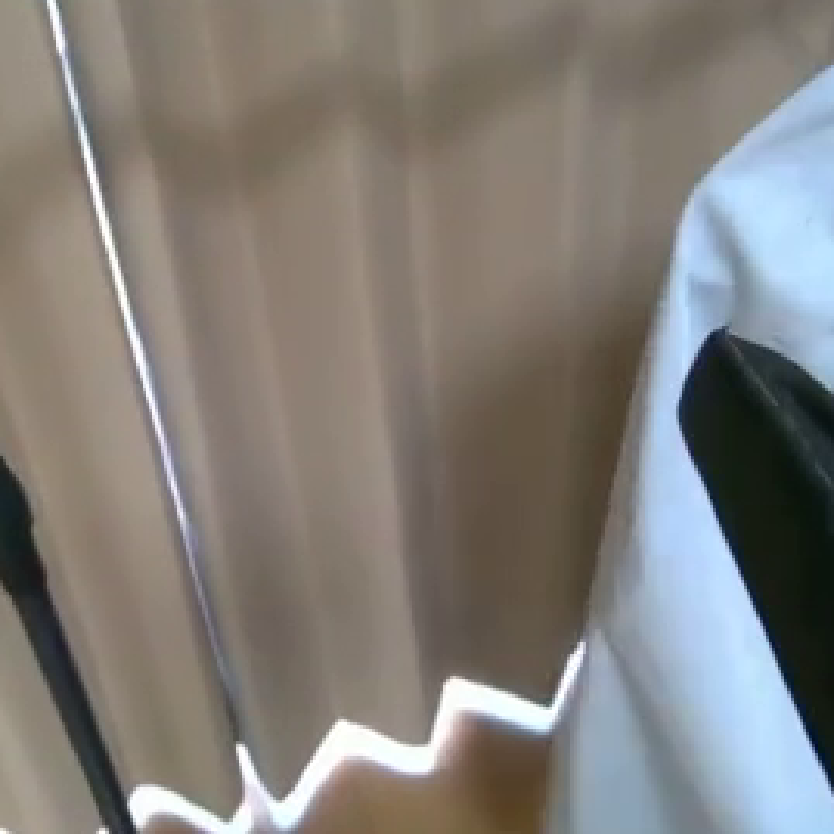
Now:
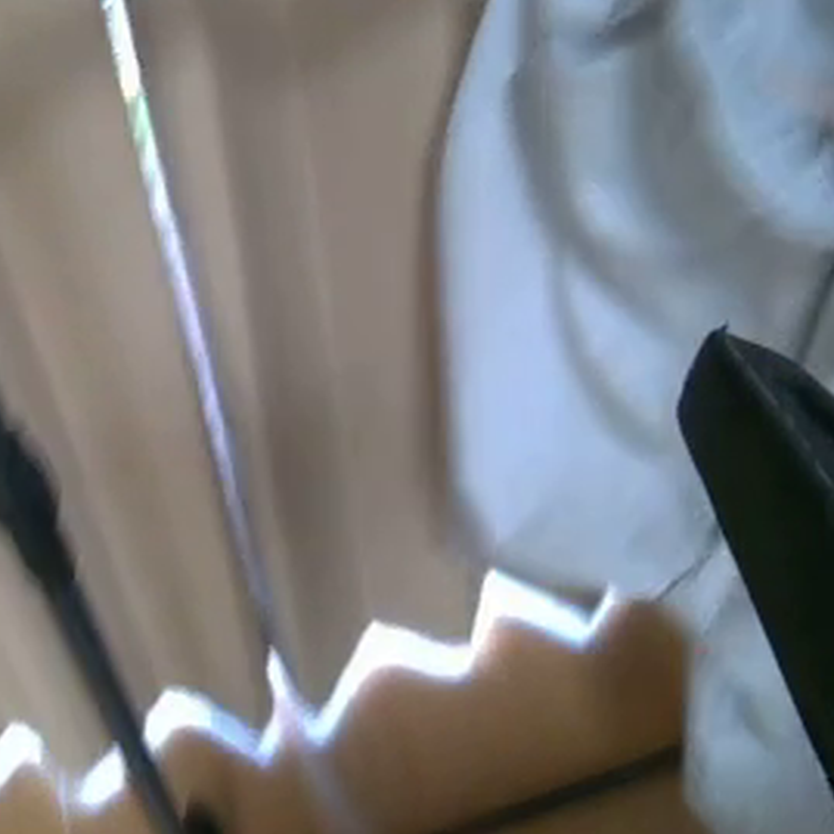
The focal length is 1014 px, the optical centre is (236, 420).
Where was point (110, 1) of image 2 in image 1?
[79, 134]
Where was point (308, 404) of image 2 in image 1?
[259, 485]
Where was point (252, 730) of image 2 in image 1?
[223, 816]
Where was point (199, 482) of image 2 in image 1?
[163, 557]
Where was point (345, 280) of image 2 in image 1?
[286, 371]
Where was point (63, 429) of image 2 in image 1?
[39, 508]
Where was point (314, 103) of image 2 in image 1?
[251, 219]
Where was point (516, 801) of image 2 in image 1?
out of view
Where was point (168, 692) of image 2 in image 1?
[142, 787]
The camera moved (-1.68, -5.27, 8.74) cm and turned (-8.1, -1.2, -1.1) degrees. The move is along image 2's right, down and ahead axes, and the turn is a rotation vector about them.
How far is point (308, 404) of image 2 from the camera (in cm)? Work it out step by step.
In image 1: (259, 485)
Lens distortion: small
Corrected for the turn = (259, 485) rotated by (8.1, 1.2, 1.1) degrees = (280, 342)
Shift in y = 342 - 404 = -62 px
Pixels from centre = 342 - 420 = -78 px
Depth = (focal length * move down - pixels from centre * move ahead) / shift = (1014 * (-5.27) - (-78) * 8.74) / (-62) = (-5343.78 - (-681.72)) / (-62) = -4662.06 / (-62) = 75.2 cm
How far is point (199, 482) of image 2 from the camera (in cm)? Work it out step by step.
In image 1: (163, 557)
Lens distortion: small
Corrected for the turn = (163, 557) rotated by (8.1, 1.2, 1.1) degrees = (184, 412)
Shift in y = 412 - 482 = -70 px
Pixels from centre = 412 - 420 = -8 px
Depth = (focal length * move down - pixels from centre * move ahead) / shift = (1014 * (-5.27) - (-8) * 8.74) / (-70) = (-5343.78 - (-69.92)) / (-70) = -5273.86 / (-70) = 75.3 cm
